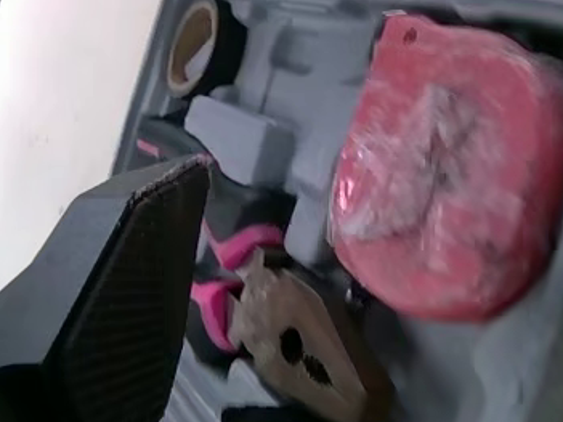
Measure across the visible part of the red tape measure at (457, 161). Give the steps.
Physical size ≈ 5.3 cm
Edges: (410, 317), (497, 34)
Apparent size = sqrt((497 - 410)^2 + (317 - 34)^2) = 296 px
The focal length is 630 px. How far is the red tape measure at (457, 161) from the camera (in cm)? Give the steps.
Distance = focal length * physical size / apparent size = 630 * 5.3 / 296 = 11.3 cm
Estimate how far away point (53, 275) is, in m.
0.063
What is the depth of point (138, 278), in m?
0.071
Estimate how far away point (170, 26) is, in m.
0.238
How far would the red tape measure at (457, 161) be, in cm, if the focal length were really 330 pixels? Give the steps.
Distance = focal length * physical size / apparent size = 330 * 5.3 / 296 = 5.9 cm
